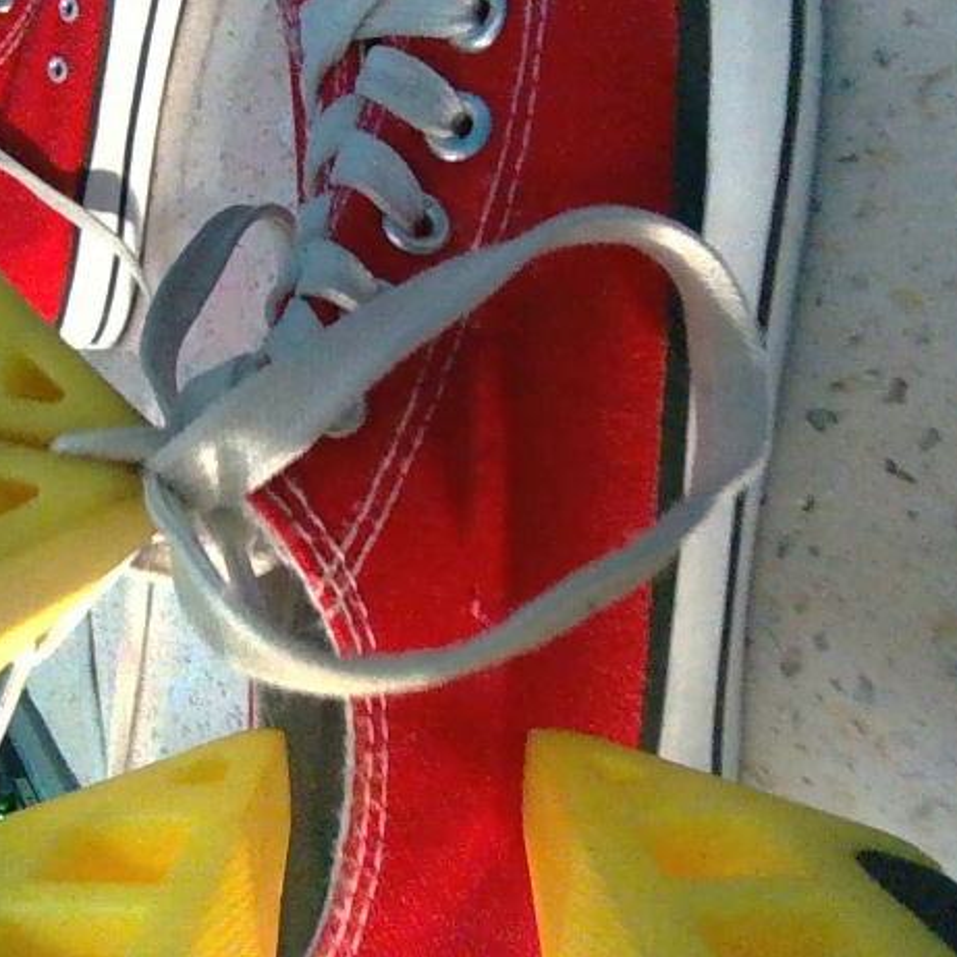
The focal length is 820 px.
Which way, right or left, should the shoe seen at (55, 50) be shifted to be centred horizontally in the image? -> Right.
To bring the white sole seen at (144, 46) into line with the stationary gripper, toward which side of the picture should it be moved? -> Right.
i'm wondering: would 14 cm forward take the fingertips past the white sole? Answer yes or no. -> No.
